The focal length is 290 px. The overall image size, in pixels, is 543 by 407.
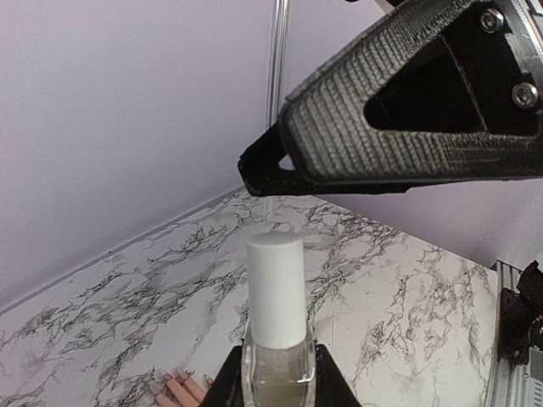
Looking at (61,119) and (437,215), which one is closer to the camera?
(61,119)

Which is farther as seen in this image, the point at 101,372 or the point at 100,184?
the point at 100,184

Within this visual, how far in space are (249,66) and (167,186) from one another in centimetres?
37.6

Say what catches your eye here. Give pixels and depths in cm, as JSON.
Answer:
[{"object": "smooth white cylindrical cap", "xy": [273, 287], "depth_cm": 7.0}]

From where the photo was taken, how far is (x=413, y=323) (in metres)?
0.422

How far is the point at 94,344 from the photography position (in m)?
0.341

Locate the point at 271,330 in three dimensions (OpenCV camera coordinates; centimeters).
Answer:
(-0.2, 3.3, 7.2)

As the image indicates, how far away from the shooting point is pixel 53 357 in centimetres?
30.2

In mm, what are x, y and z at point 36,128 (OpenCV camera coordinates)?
(-406, -135, 351)

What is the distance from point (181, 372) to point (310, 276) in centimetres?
28.5

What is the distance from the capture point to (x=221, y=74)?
635 mm

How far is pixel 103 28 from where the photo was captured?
0.375 metres

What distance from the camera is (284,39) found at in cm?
71.2

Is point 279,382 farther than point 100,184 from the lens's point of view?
No

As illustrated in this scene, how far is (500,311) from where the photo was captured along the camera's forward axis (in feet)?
1.412

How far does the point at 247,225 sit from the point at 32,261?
0.475m

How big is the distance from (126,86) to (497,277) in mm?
893

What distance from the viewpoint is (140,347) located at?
35.6 cm
